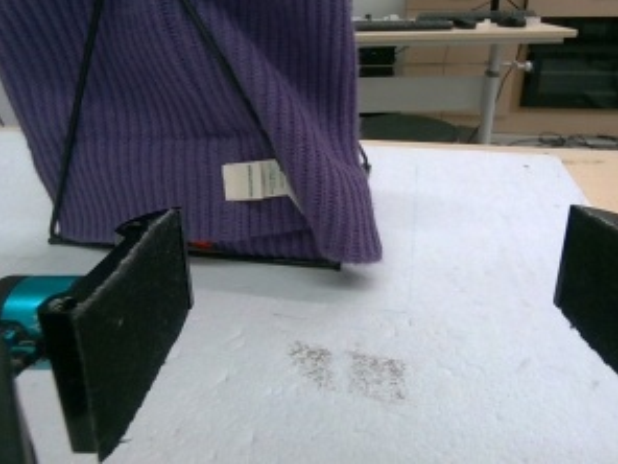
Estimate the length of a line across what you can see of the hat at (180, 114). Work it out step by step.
True span ≈ 19.4 cm
Edges: (15, 114), (355, 114)
Span in pixels = 355 - 15 = 340 px
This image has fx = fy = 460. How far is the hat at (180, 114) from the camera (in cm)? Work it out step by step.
Depth = focal length × true span / span in pixels = 460 × 19.4 / 340 = 26.2 cm
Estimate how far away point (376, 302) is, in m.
0.233
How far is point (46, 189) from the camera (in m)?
0.275
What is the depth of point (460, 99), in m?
1.955
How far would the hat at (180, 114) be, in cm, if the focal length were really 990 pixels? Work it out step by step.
Depth = focal length × true span / span in pixels = 990 × 19.4 / 340 = 56.5 cm
